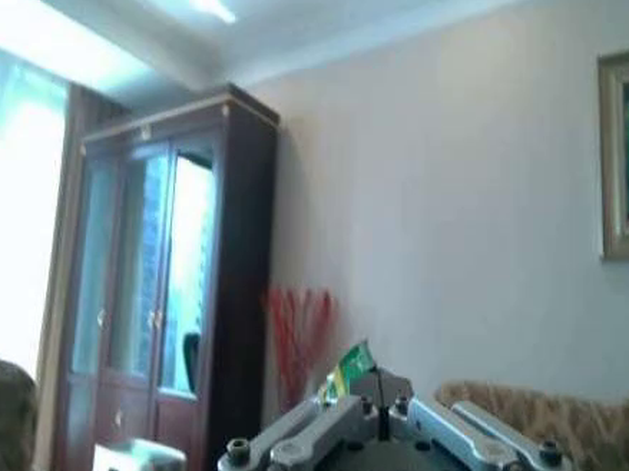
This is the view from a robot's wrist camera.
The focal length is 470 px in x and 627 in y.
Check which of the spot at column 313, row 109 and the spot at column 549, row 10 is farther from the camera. The spot at column 313, row 109
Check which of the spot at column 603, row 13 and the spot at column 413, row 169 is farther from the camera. The spot at column 413, row 169
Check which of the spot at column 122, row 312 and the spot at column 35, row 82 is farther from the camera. The spot at column 35, row 82
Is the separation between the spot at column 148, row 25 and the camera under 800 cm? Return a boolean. True
